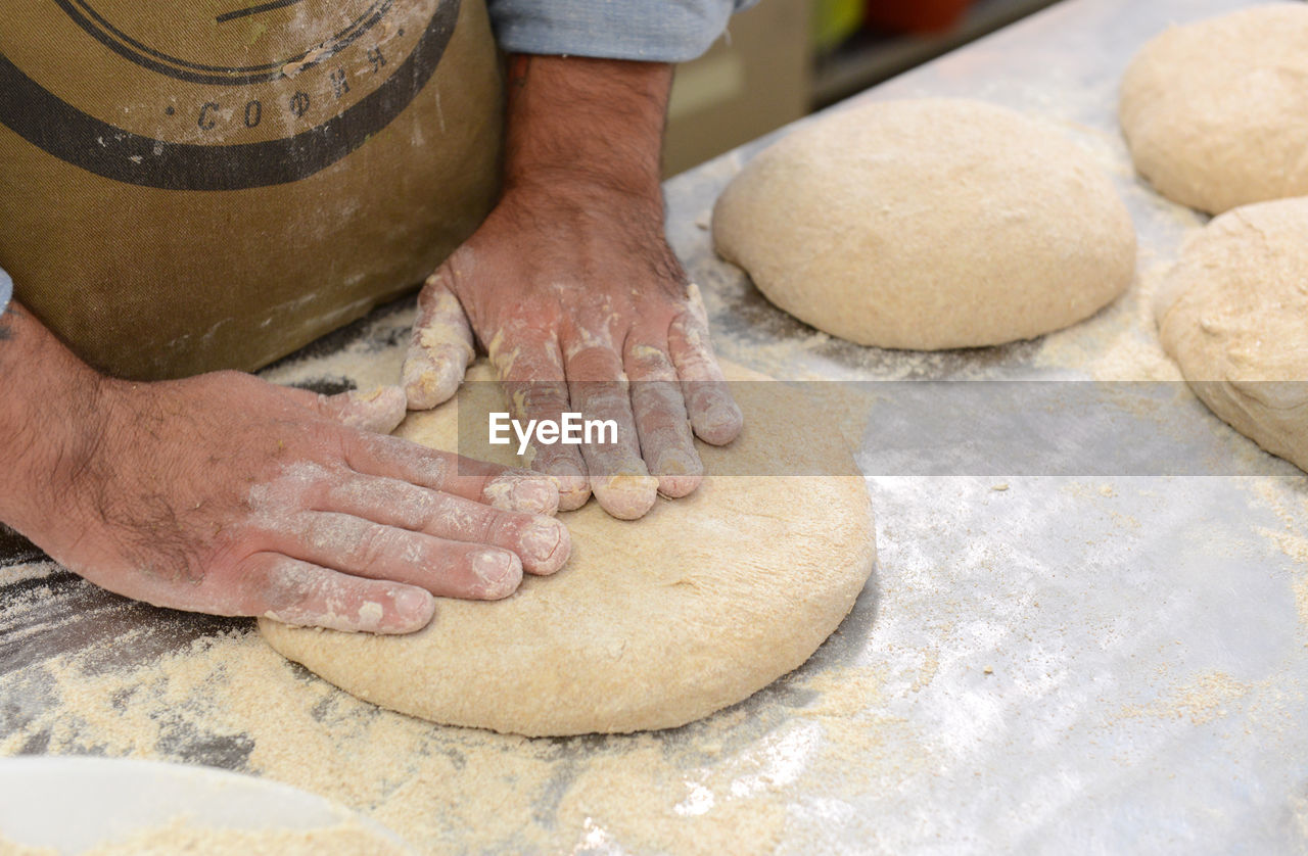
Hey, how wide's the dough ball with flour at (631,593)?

Width-wise, the dough ball with flour at (631,593) comes in at 9.8 inches.

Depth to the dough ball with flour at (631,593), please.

From the viewpoint of this photo, the dough ball with flour at (631,593) is 23.9 inches away.

